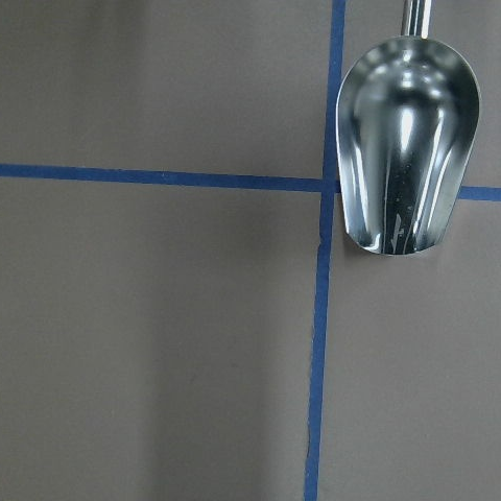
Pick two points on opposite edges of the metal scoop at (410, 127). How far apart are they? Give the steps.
Actual size: about 9.3 cm
Edges: (337, 127), (475, 127)
Size in pixels = 475 - 337 = 138 px
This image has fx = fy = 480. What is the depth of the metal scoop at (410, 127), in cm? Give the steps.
Distance = focal length * actual size / size in pixels = 480 * 9.3 / 138 = 32.3 cm
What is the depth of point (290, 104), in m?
0.369
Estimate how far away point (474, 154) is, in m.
0.365
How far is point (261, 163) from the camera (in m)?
0.367
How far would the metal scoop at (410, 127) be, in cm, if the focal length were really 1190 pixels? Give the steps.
Distance = focal length * actual size / size in pixels = 1190 * 9.3 / 138 = 80.2 cm
